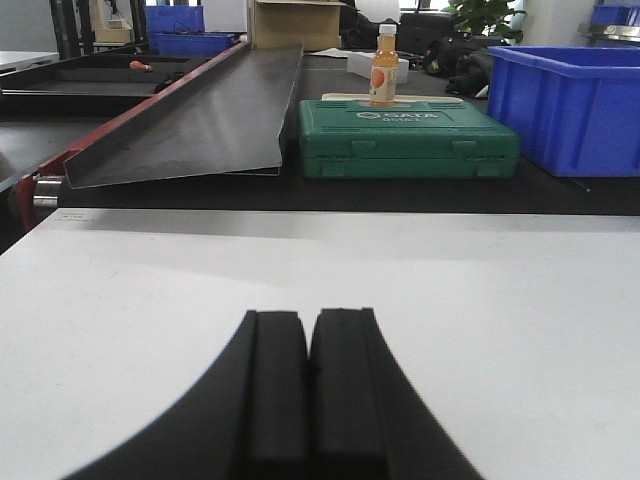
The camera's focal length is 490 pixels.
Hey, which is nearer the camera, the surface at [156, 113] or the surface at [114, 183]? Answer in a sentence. Pretty sure it's the surface at [114, 183].
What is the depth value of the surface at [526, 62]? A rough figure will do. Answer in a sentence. That's 85 cm.
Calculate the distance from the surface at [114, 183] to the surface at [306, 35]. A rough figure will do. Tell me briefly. Best guess: 216 cm.
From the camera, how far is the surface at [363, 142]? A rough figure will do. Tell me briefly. Roughly 76 cm.
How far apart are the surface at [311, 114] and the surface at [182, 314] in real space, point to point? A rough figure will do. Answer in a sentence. I get 48 cm.
